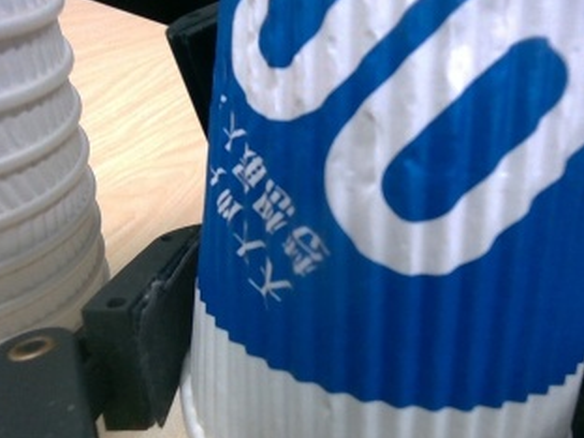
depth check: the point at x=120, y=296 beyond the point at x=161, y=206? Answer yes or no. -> no
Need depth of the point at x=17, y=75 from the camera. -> around 9.4 centimeters
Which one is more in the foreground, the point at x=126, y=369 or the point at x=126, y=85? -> the point at x=126, y=369
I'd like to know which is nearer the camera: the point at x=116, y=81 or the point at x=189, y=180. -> the point at x=189, y=180
